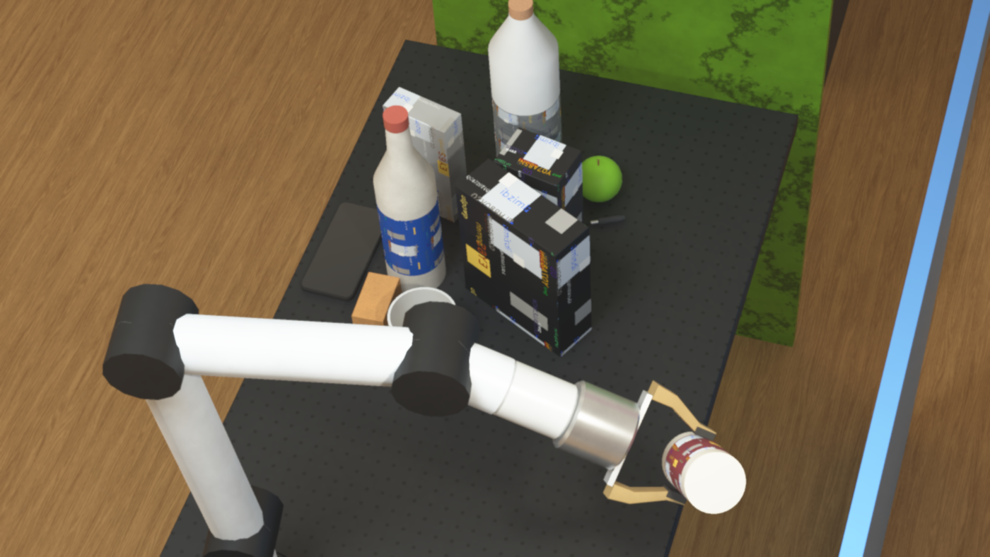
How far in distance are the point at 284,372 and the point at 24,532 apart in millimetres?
1477

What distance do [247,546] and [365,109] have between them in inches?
68.17

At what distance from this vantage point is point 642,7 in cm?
283.3

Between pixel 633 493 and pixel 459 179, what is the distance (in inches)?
29.40

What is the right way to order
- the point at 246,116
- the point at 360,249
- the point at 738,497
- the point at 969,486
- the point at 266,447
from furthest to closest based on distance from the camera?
the point at 246,116
the point at 969,486
the point at 360,249
the point at 266,447
the point at 738,497

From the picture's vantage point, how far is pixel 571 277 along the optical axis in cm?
237.3

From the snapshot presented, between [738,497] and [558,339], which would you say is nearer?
[738,497]

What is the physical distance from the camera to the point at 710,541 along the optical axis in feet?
10.254

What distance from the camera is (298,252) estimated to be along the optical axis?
3.532 meters

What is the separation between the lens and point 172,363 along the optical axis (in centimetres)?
184.9

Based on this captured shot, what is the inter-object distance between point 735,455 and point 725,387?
5.31 inches

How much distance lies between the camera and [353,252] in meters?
2.584

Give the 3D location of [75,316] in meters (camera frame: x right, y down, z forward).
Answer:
(-0.736, 0.066, 3.470)

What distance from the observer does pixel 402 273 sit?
8.251 feet

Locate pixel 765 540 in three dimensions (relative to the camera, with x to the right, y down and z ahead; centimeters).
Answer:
(42.7, 41.4, 312.1)

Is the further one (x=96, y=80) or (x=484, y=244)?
(x=96, y=80)

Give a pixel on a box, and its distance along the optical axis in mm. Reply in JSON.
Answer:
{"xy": [525, 256], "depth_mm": 2370}

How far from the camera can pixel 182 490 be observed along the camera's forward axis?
323.5 cm
